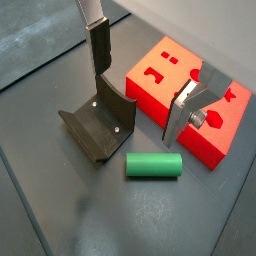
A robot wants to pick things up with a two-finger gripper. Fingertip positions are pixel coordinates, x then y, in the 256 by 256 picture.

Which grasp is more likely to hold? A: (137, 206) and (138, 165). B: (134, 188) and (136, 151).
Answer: B

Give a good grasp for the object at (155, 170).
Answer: [[148, 150], [157, 189]]

